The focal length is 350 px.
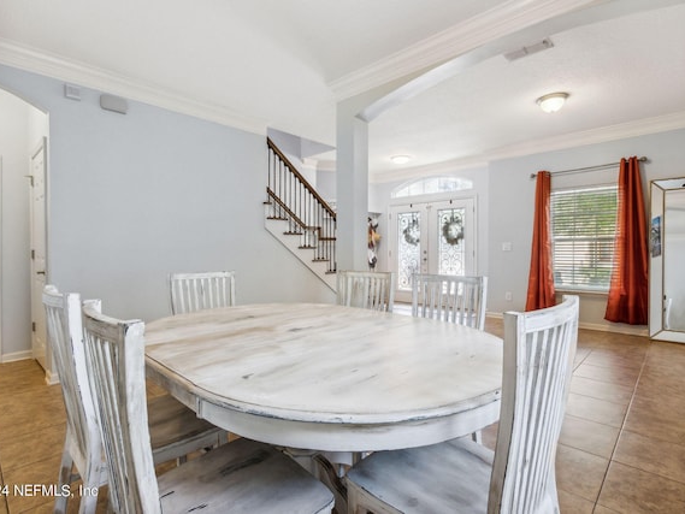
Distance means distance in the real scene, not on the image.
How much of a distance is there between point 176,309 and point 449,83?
305cm

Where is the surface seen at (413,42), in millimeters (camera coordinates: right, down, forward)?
(528, -1587, 2582)

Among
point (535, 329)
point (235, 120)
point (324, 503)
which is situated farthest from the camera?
point (235, 120)

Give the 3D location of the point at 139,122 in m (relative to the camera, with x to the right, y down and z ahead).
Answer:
(-1.88, -1.25, 3.29)

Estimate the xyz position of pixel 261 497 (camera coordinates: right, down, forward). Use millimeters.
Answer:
(-213, 639, 935)

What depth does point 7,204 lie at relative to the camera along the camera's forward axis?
11.3 ft

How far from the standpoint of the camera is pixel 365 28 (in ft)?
7.94

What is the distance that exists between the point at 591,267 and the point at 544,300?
2.47 ft

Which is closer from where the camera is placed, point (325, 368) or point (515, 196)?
point (325, 368)

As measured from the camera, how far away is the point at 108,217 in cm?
310

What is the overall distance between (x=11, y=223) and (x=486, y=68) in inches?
183

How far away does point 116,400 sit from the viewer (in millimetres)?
747

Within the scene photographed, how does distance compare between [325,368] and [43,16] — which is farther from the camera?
[43,16]

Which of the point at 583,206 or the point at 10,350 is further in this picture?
the point at 583,206

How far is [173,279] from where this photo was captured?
2317mm

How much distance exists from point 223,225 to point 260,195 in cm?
59

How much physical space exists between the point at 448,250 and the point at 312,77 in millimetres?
4227

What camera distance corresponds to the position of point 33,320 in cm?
351

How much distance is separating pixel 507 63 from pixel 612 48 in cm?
75

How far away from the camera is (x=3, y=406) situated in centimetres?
248

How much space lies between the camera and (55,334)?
3.85ft

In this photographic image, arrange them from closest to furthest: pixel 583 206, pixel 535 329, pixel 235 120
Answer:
pixel 535 329
pixel 235 120
pixel 583 206

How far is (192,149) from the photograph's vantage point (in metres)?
3.61
